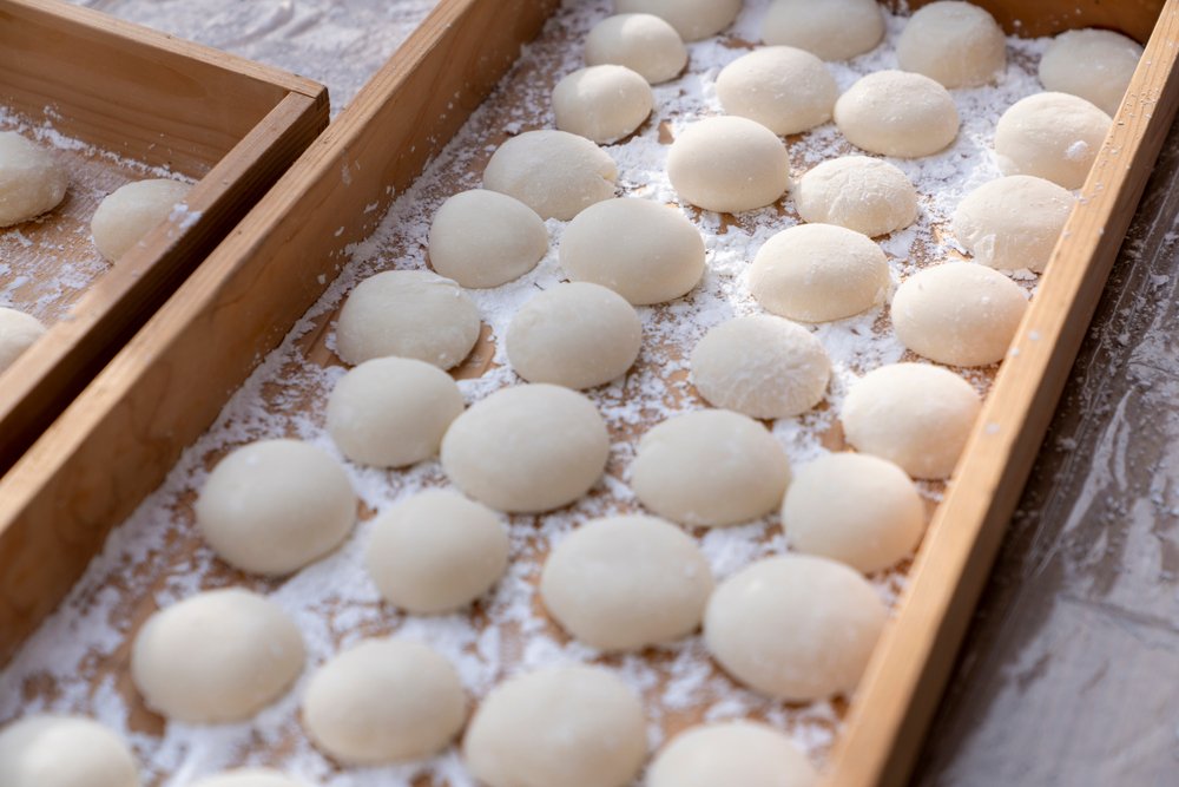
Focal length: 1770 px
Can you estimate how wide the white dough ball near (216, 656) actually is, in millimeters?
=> 59 mm.
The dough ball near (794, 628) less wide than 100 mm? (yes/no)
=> Yes.
